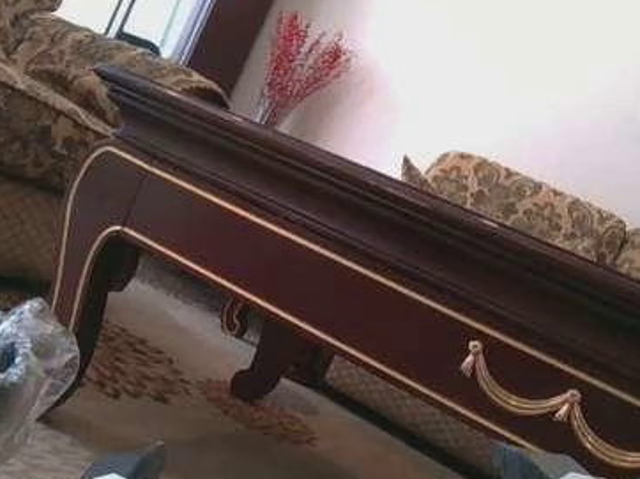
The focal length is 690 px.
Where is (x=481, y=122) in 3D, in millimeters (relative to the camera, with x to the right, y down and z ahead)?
(667, -478, 2931)

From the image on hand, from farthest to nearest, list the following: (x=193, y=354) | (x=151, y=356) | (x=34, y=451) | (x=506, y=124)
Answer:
(x=506, y=124)
(x=193, y=354)
(x=151, y=356)
(x=34, y=451)

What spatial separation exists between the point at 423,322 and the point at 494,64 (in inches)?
94.62

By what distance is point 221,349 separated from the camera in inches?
78.47

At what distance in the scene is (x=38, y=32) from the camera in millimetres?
1893

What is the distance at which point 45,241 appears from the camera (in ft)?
5.051

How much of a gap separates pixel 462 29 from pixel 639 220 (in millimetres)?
1084

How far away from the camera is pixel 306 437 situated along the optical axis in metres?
1.516

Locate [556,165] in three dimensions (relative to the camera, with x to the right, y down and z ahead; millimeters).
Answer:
(931, -289, 2793)

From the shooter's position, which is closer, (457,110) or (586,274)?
(586,274)

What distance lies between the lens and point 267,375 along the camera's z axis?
160.1 centimetres

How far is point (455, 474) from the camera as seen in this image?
180.3 centimetres

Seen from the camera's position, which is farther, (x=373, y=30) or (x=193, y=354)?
(x=373, y=30)

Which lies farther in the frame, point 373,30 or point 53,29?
point 373,30

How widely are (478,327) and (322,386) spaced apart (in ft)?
4.244

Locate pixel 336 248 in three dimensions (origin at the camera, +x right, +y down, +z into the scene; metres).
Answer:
(0.019, 0.012, 0.824)

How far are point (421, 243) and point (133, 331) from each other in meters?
1.117

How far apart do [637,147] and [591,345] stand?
7.360ft

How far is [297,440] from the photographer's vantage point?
145.8 centimetres

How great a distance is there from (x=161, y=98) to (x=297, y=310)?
336mm

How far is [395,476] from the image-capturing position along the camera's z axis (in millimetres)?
1534

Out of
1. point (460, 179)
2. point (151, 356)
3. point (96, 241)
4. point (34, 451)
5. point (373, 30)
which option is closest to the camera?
point (34, 451)

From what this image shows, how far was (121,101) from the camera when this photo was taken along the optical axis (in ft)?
3.138
